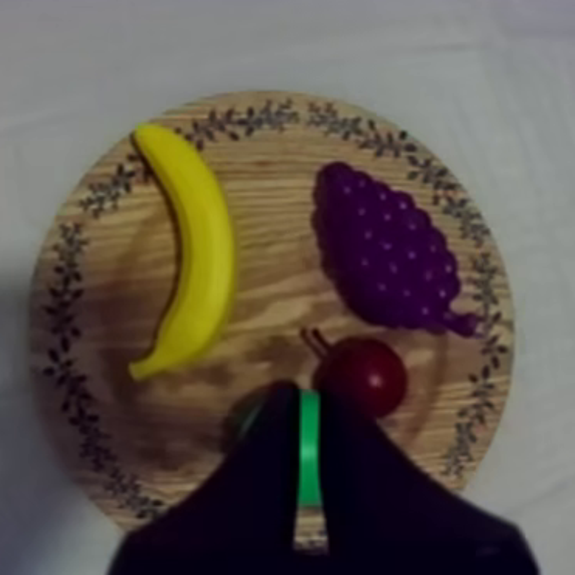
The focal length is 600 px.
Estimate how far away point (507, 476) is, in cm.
40.9
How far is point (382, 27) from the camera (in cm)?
44.9
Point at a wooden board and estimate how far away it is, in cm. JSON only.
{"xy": [137, 431], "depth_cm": 36.6}
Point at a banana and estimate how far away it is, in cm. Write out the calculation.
Location: (196, 318)
Opposite edges: (182, 364), (186, 141)
Apparent size = sqrt((186 - 182)**2 + (364 - 141)**2) = 223 px
Real size ~ 13.8 cm
Distance from the camera = focal length * real size / apparent size = 600 * 13.8 / 223 = 37.1 cm
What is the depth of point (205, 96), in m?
0.410
